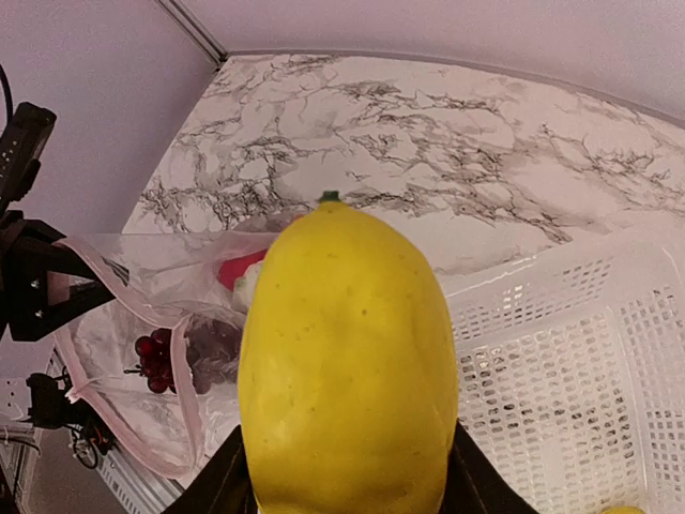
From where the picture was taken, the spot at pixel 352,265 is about 7.0 cm away.
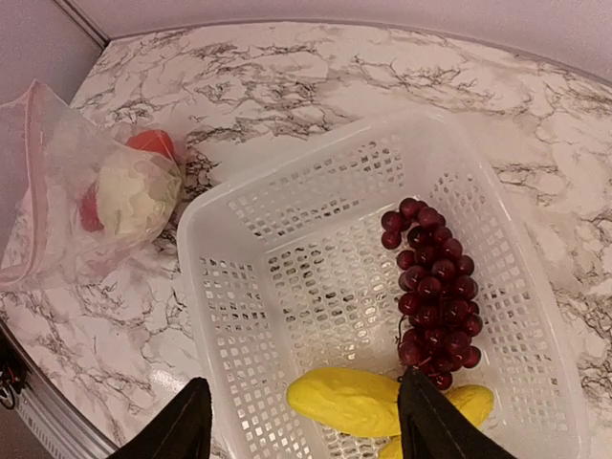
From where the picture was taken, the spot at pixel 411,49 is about 39.9 cm away.
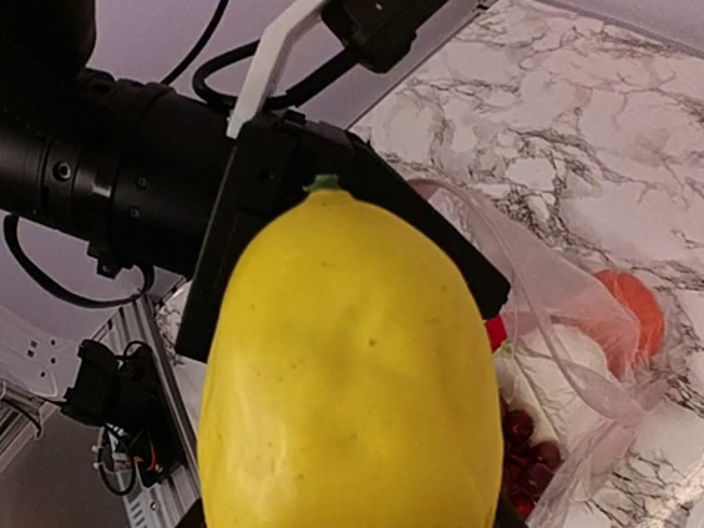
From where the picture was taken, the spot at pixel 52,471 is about 63.4 cm away.
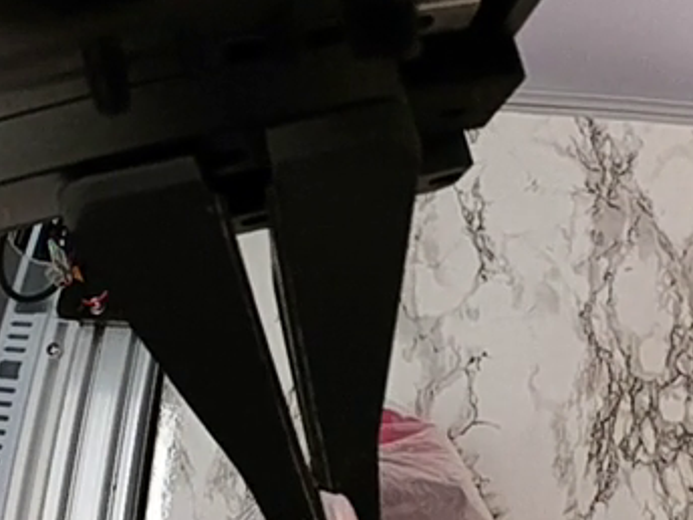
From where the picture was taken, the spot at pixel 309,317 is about 9.1 cm away.
